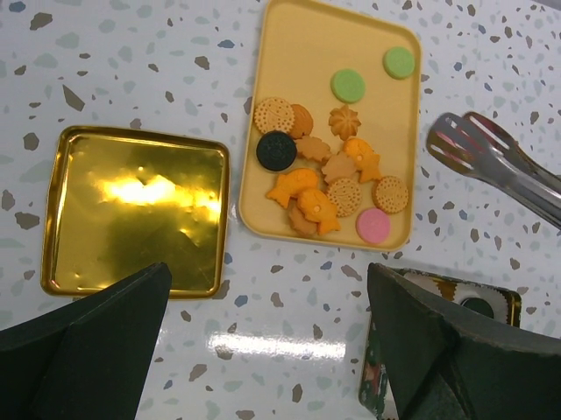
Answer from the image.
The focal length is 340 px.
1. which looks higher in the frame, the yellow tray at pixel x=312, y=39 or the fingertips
the yellow tray at pixel x=312, y=39
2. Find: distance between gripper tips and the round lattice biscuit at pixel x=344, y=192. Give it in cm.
27.4
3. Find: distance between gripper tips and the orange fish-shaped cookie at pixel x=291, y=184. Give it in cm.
25.3
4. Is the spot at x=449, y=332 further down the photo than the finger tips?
yes
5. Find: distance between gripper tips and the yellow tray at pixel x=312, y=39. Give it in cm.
38.5
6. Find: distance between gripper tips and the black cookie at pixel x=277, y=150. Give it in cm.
25.9
